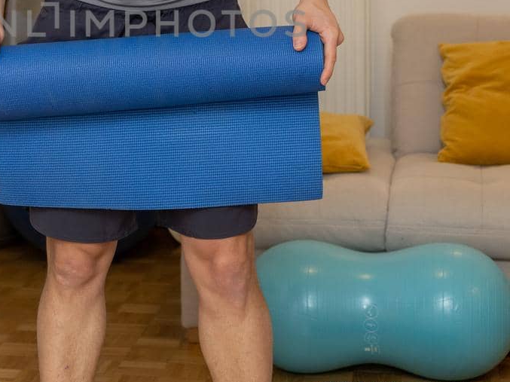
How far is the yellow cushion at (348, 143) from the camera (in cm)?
332.0
